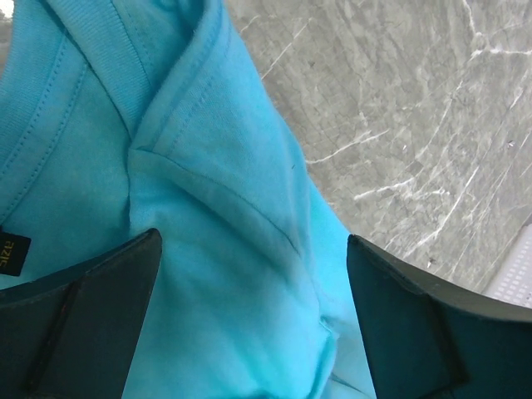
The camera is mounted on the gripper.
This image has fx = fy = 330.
(1) The gripper needs to line up with the teal top shirt at 143,124; what side-to-side move does that take? No need to be exact.
Solution: left 4 cm
(2) Current distance from fingertips to the black label at 13,245? No need to be exact.
Solution: 9 cm
(3) what's the forward distance to the teal top shirt at 143,124 from the fingertips along the tool axis
No need to be exact.
Solution: 2 cm
